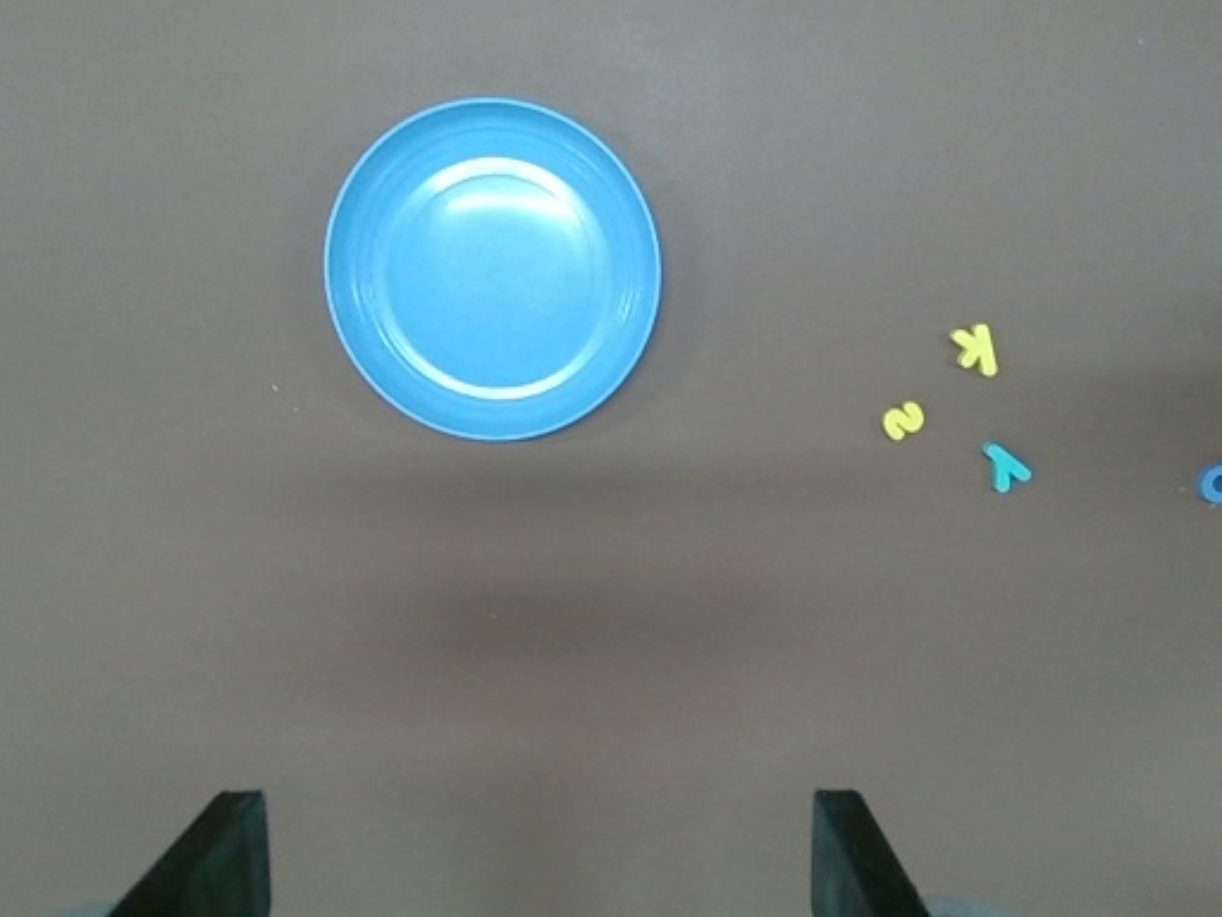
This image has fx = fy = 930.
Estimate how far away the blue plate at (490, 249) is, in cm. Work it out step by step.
True span ≈ 19.8 cm
Edges: (371, 148), (613, 390)
Apparent span = √((613 − 371)² + (390 − 148)²) = 342 px
Distance = focal length × true span ÷ apparent span = 930 × 19.8 ÷ 342 = 53.8 cm
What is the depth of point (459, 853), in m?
0.649
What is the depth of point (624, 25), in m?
0.536
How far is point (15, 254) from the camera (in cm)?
56.4
